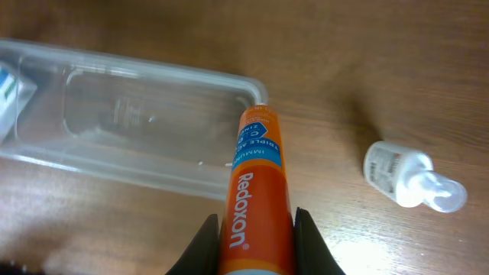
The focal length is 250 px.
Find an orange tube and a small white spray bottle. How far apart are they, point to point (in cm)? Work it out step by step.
Orange tube: at (256, 176), depth: about 9.5 cm
Small white spray bottle: at (409, 179), depth: about 25.1 cm
Difference across the image: about 16.8 cm
Depth difference = 25.1 - 9.5 = 15.6 cm
Distance = sqrt(difference across the image^2 + depth difference^2) = sqrt(16.8^2 + 15.6^2) = 22.9 cm
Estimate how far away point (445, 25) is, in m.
0.328
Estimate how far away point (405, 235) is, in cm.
35.8
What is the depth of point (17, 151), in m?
0.395
